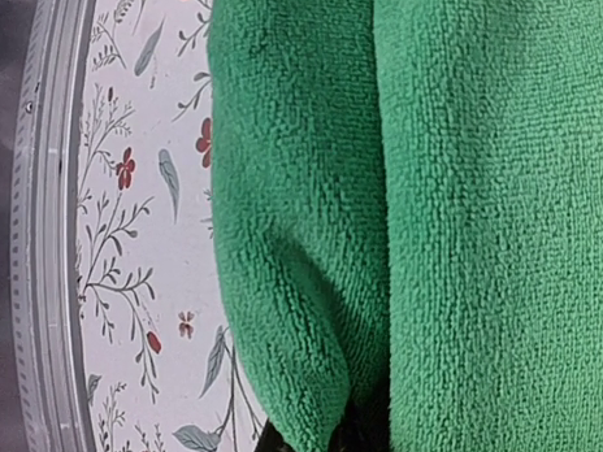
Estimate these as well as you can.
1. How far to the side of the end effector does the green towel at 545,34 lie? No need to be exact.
Right: 4 cm
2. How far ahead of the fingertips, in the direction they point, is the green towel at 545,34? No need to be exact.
2 cm
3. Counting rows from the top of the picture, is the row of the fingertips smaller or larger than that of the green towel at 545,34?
Larger
